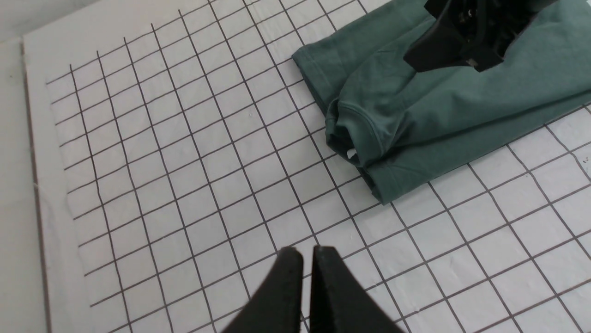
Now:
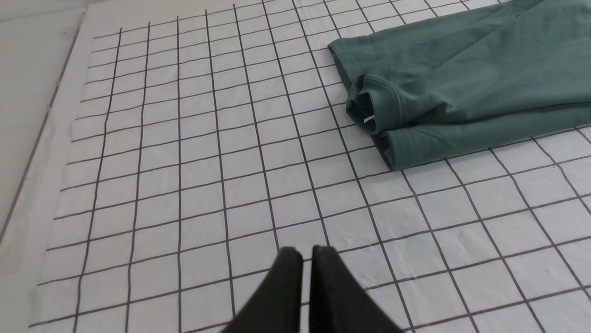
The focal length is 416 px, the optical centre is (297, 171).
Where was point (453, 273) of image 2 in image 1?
[449, 300]
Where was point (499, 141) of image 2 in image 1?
[474, 156]
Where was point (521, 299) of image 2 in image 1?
[507, 315]
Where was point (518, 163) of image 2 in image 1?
[494, 175]
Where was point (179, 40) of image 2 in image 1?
[136, 71]
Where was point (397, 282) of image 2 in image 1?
[404, 318]
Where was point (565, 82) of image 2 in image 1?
[532, 82]
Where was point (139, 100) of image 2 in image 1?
[122, 158]
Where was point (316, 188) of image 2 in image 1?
[316, 233]
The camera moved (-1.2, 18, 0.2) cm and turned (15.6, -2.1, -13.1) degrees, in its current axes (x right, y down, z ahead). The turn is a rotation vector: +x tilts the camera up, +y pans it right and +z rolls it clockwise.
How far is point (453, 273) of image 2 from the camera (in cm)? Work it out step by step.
Same point in image 1: (449, 300)
Lens distortion: small
Corrected for the turn = (449, 300) rotated by (-15.6, 2.1, 13.1) degrees = (438, 482)
Disparity in y = 482 - 273 = 209 px
Pixels from centre = 482 - 171 = 311 px
Depth = (focal length * move down - pixels from centre * move ahead) / disparity = (416 * 18 - 311 * 0.2) / 209 = (7488 - 62.2) / 209 = 7425.8 / 209 = 35.5 cm
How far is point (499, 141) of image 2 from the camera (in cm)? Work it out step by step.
Same point in image 1: (474, 156)
Lens distortion: small
Corrected for the turn = (474, 156) rotated by (-15.6, 2.1, 13.1) degrees = (485, 316)
Disparity in y = 316 - 141 = 175 px
Pixels from centre = 316 - 171 = 145 px
Depth = (focal length * move down - pixels from centre * move ahead) / disparity = (416 * 18 - 145 * 0.2) / 175 = (7488 - 29) / 175 = 7459 / 175 = 42.6 cm
